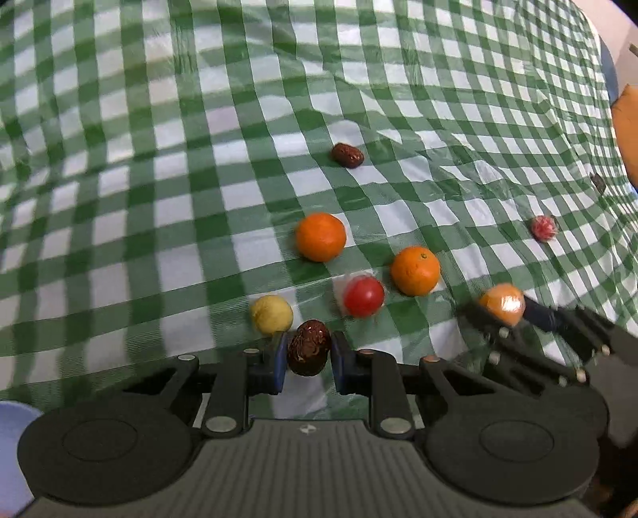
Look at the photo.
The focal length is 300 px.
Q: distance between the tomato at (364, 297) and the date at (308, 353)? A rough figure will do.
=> 67 mm
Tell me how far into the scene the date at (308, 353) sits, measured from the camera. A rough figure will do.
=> Somewhere near 131 mm.
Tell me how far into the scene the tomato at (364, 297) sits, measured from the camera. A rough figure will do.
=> It's about 185 mm away.
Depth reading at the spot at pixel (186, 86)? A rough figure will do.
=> The depth is 271 mm.
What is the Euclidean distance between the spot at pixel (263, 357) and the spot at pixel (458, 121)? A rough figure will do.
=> I'd say 411 mm.
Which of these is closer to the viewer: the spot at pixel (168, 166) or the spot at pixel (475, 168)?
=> Looks like the spot at pixel (168, 166).
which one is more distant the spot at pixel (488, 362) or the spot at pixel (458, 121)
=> The spot at pixel (458, 121) is more distant.
